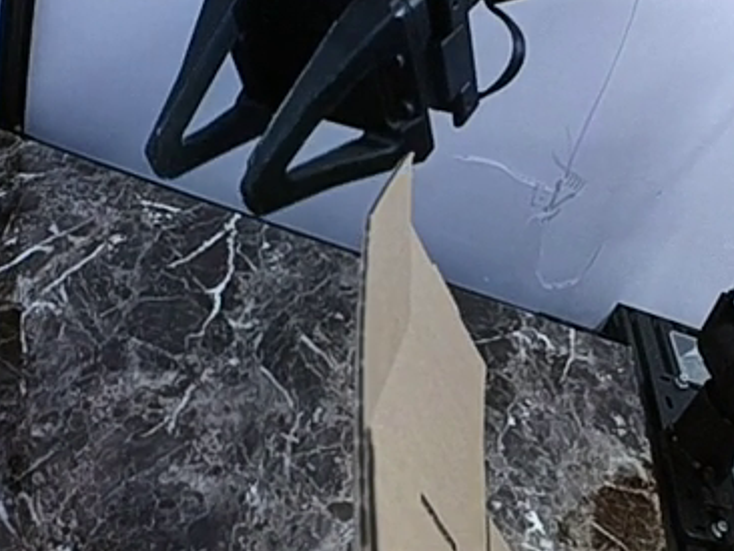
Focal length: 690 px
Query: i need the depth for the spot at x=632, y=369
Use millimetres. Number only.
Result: 629
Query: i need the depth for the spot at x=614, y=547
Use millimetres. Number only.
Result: 439
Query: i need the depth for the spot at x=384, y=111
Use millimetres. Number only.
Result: 237
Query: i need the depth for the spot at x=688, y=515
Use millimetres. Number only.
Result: 469
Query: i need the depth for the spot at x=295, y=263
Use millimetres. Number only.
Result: 617
